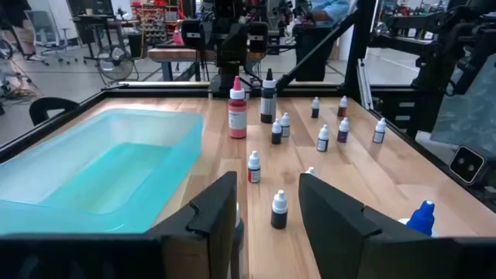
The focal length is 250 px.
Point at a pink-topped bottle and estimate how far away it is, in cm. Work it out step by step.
Position in the image: (236, 94)
Edge pixels: (237, 76), (237, 138)
Apparent span = 138 - 76 = 62 px
True span ≈ 11.9 cm
Distance from the camera = focal length × true span / apparent span = 250 × 11.9 / 62 = 48.0 cm
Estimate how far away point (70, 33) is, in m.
4.377
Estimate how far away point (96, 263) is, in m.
0.035
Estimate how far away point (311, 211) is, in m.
0.091
